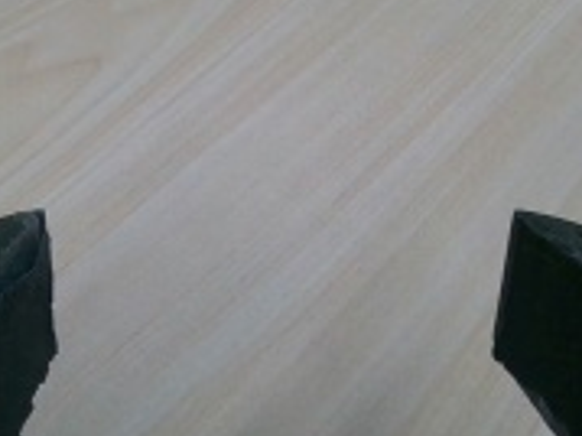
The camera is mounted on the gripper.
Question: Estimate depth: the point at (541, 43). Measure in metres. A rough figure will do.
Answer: Roughly 0.23 metres.

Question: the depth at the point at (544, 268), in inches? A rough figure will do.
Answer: Depth: 4 inches.

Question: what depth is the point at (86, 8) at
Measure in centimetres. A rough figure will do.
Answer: 22 centimetres or so.

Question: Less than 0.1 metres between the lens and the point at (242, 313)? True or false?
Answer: false

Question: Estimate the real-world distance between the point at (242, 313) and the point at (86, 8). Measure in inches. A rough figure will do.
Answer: 5 inches

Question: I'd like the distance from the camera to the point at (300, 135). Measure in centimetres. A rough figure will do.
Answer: It's about 20 centimetres away.

